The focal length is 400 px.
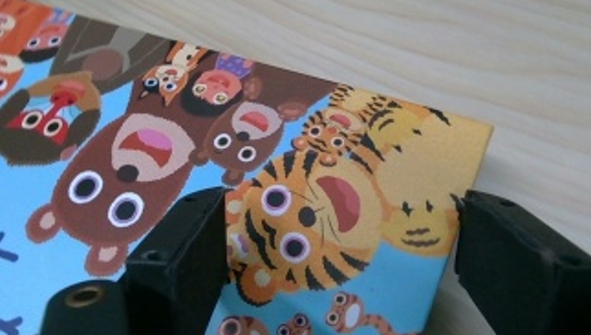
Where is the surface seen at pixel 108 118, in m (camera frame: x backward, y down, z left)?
(-0.130, -0.016, 0.060)

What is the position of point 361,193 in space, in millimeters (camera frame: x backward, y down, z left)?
(-97, 6, -16)

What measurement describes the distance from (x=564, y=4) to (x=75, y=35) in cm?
20.0

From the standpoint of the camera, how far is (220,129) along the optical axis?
0.118 m

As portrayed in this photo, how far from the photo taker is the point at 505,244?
0.243 ft

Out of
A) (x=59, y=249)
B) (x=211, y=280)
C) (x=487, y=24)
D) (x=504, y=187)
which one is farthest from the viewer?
(x=487, y=24)

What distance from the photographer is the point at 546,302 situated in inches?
2.48

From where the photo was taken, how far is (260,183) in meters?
0.103

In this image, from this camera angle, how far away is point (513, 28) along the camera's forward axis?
165mm

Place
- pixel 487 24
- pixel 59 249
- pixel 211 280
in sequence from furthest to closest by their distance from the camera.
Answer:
pixel 487 24
pixel 59 249
pixel 211 280

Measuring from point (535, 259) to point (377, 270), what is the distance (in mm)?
32

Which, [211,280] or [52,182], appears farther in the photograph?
[52,182]

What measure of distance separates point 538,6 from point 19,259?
8.14 inches

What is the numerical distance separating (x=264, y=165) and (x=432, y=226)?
0.045 metres

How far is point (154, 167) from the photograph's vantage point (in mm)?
113

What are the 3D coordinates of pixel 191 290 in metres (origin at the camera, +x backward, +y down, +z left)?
(-0.070, 0.022, 0.018)

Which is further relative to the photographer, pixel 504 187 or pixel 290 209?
pixel 504 187

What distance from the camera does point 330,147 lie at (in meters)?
0.106

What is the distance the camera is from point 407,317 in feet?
0.270

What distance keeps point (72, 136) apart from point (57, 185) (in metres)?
0.019

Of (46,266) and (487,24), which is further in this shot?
(487,24)

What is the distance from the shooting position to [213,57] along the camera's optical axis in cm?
13.9

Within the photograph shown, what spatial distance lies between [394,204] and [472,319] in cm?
5.0
